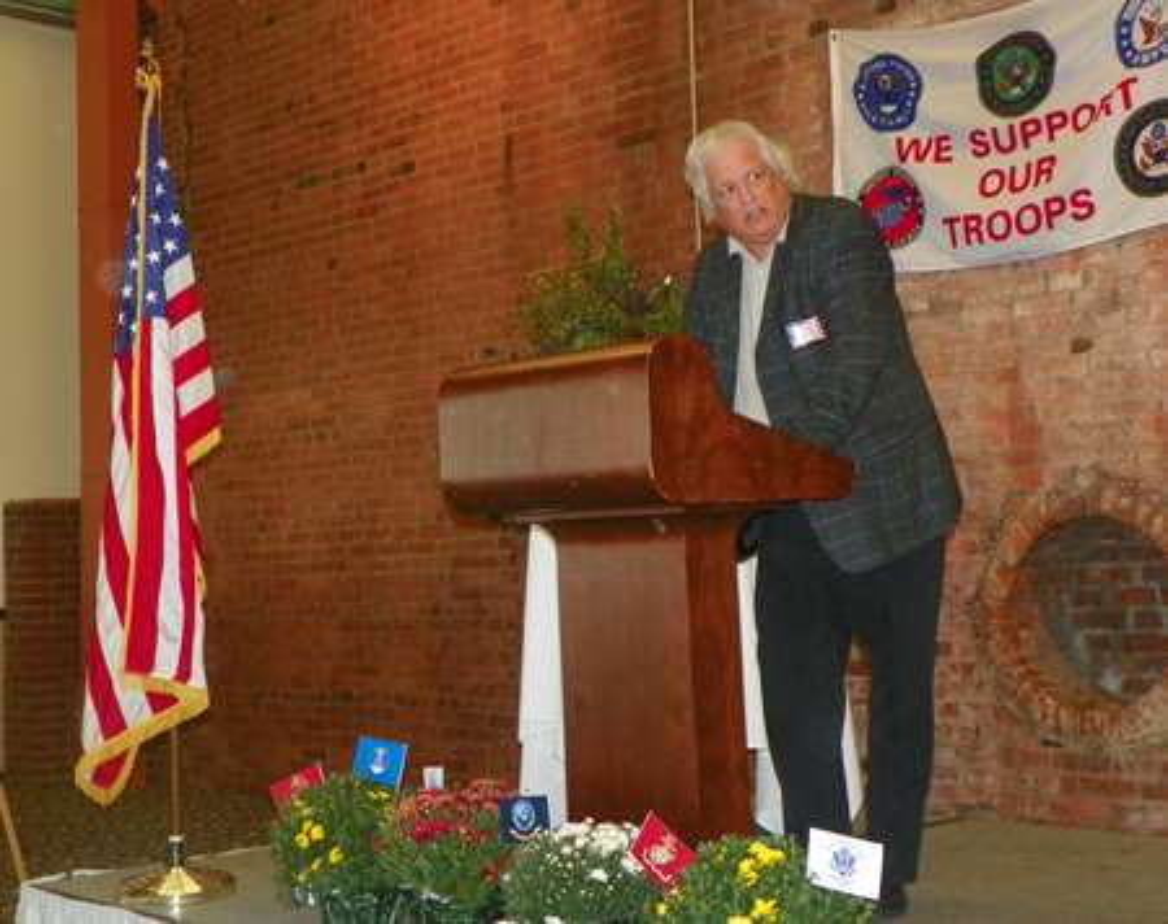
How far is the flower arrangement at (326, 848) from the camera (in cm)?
299.5
